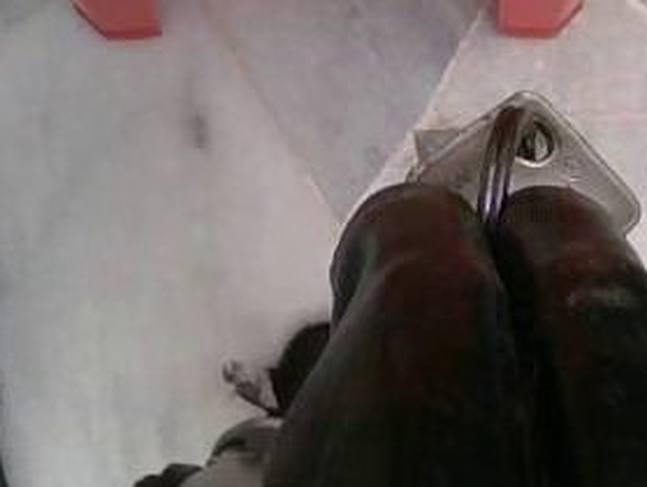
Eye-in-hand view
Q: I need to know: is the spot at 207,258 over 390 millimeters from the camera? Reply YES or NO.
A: YES
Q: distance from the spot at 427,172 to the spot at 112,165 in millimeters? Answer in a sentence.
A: The vector from the spot at 427,172 to the spot at 112,165 has a length of 541 millimeters.
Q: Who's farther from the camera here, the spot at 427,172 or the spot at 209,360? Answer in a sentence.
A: Of the spot at 427,172 and the spot at 209,360, the one sitting further away is the spot at 209,360.
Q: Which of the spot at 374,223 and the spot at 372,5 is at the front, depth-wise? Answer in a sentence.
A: Of the spot at 374,223 and the spot at 372,5, the lower depth value goes to the spot at 374,223.
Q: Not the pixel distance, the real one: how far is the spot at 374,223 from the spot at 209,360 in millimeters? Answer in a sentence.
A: The segment joining the spot at 374,223 and the spot at 209,360 has a length of 562 millimeters.
